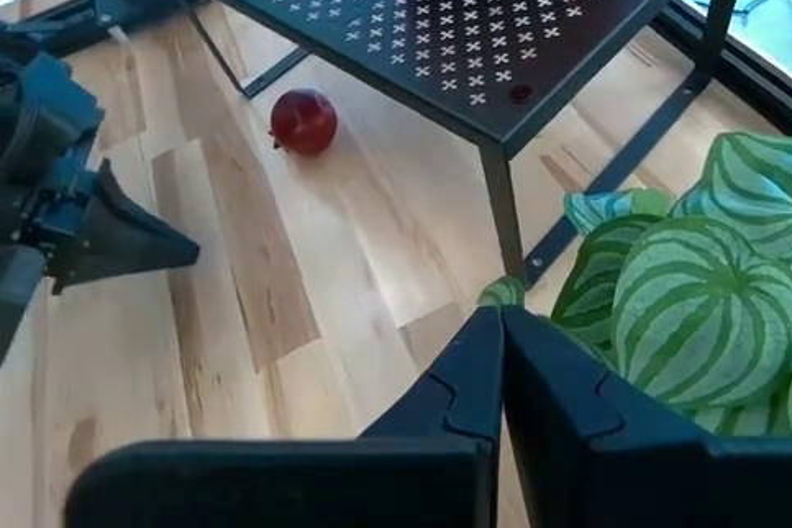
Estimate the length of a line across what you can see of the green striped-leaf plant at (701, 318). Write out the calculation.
Actual span ≈ 5.5 cm
Endpoints: (624, 266), (789, 378)
Span in the image = √((789 − 624)² + (378 − 266)²) = 199 px
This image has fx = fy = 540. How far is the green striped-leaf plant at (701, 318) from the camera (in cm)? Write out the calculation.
Distance from the camera = focal length × actual span / span in the image = 540 × 5.5 / 199 = 14.9 cm
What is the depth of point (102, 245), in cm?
31.2
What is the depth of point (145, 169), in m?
0.439
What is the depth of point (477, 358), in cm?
8.0
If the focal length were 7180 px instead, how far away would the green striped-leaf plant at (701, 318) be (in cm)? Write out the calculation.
Distance from the camera = focal length × actual span / span in the image = 7180 × 5.5 / 199 = 198.4 cm
